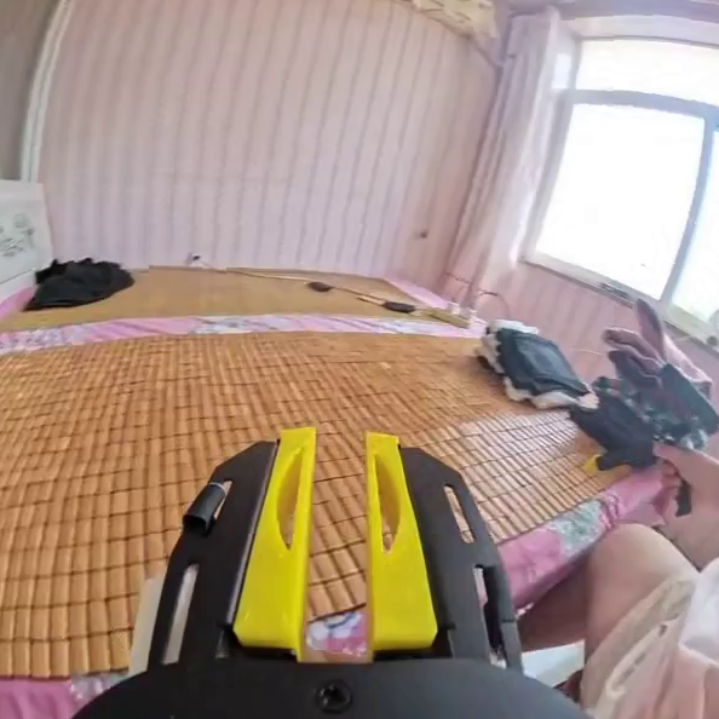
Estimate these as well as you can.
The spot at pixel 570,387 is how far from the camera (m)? 1.012 m
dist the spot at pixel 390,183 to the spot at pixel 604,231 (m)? 1.440 m
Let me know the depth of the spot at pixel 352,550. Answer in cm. 40.8 cm
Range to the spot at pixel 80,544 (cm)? 30.3 cm
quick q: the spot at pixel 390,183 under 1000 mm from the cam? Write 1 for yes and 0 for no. 0
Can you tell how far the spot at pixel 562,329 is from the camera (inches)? 74.8 in
